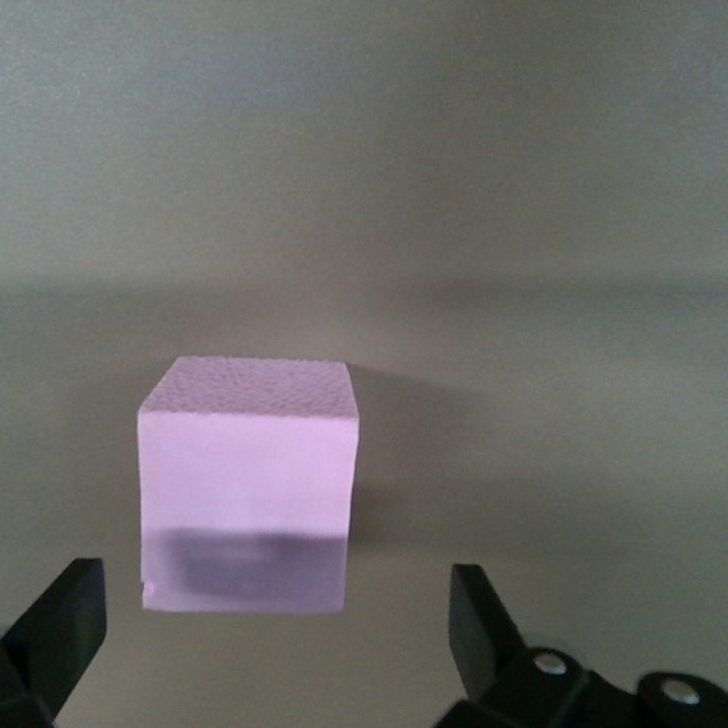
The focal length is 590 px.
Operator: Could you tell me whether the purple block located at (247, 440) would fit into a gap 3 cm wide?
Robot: no
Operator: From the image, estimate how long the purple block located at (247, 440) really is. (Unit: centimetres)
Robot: 8.0 cm
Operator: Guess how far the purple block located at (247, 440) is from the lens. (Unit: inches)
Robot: 6.2 in
